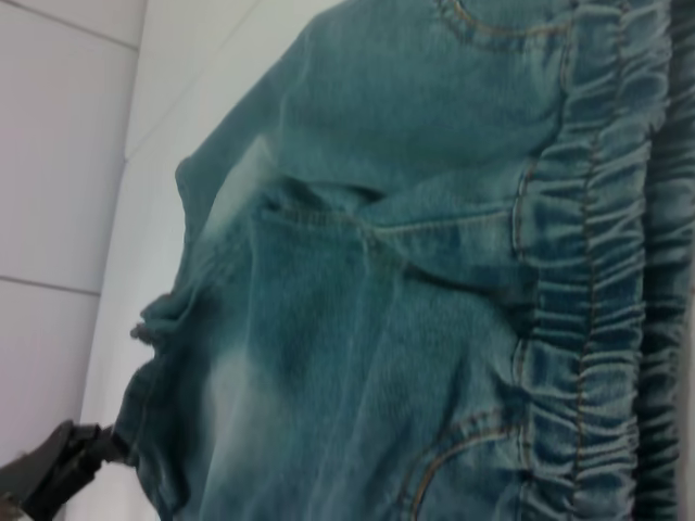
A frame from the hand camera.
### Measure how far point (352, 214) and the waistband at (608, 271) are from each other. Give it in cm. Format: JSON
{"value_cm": 14.0}

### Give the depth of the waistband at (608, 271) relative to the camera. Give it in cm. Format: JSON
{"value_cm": 21.5}

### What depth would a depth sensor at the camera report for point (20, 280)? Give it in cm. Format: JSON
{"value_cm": 86.6}

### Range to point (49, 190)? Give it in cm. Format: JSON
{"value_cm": 90.7}

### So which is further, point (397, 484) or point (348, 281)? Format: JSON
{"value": "point (348, 281)"}

